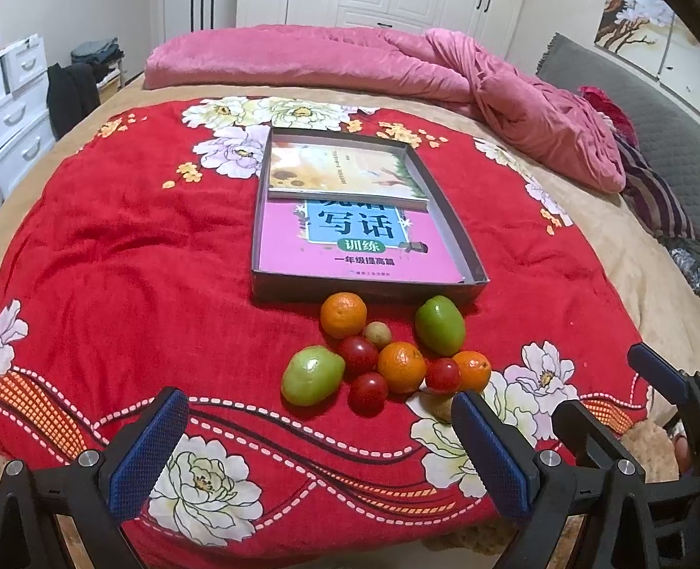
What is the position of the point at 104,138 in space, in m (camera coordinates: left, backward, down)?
(0.430, -0.390, -0.272)

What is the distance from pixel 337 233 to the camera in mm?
339

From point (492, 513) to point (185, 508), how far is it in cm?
25.2

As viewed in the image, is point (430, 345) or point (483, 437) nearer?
point (483, 437)

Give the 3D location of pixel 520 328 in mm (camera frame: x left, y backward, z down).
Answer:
(-185, -302, 45)

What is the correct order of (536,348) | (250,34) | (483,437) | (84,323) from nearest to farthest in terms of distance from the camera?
(483,437) → (84,323) → (536,348) → (250,34)

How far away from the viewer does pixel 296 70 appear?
2.142 ft

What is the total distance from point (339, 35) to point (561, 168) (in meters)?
0.944

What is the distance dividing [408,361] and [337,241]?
0.499ft

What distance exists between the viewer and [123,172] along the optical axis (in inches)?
13.07

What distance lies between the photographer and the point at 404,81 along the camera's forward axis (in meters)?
0.720

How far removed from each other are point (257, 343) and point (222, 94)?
645mm

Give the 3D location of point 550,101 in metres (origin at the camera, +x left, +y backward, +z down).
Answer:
(-0.590, -0.655, -0.529)

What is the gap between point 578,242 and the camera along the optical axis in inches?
17.34

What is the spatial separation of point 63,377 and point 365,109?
655 mm

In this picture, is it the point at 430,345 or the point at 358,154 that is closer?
the point at 430,345

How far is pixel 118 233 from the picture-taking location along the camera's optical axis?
0.279 m

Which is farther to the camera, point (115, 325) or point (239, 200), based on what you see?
point (239, 200)

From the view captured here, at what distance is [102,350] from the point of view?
197 mm

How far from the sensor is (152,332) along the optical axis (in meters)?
0.219

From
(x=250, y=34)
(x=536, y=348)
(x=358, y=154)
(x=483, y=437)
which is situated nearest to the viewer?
(x=483, y=437)

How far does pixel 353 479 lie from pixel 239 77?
0.845 metres

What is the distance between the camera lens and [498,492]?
0.069 meters
